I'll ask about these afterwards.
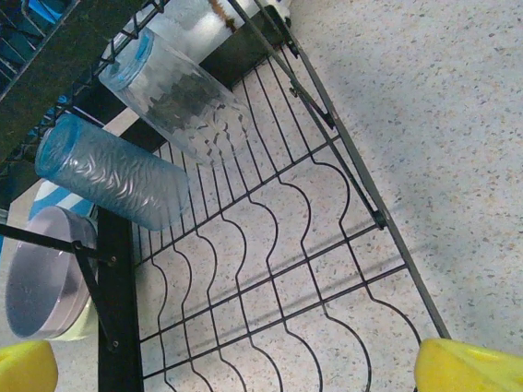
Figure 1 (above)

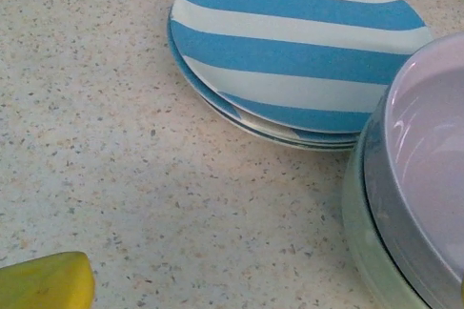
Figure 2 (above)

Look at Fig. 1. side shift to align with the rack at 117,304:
0.121 m to the left.
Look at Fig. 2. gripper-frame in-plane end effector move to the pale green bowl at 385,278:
0.046 m to the right; 0.049 m down.
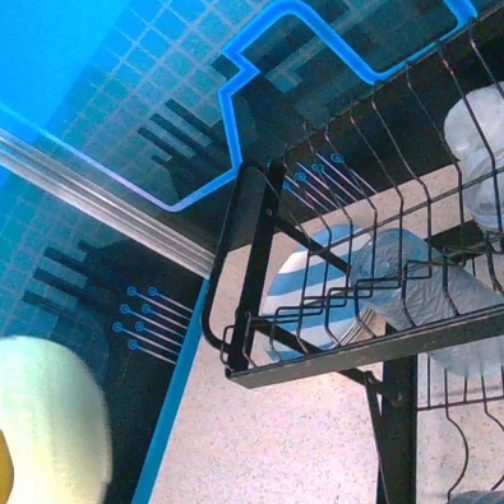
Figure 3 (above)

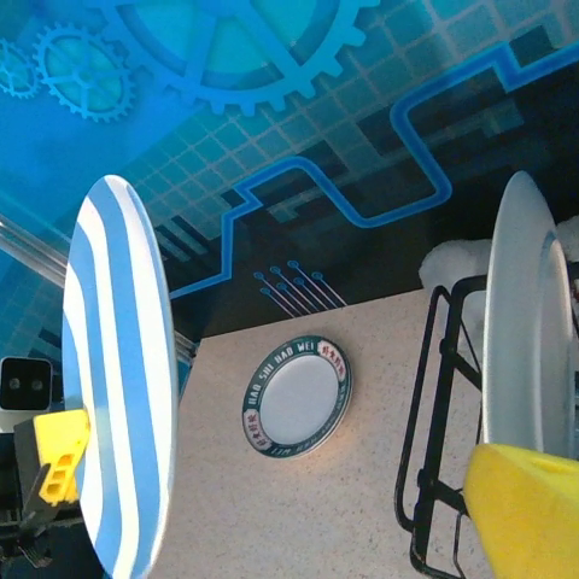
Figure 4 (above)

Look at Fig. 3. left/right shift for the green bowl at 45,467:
0.126 m to the left.
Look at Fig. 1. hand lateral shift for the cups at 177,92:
0.050 m to the left.
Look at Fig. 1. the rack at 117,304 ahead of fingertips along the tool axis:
0.238 m.
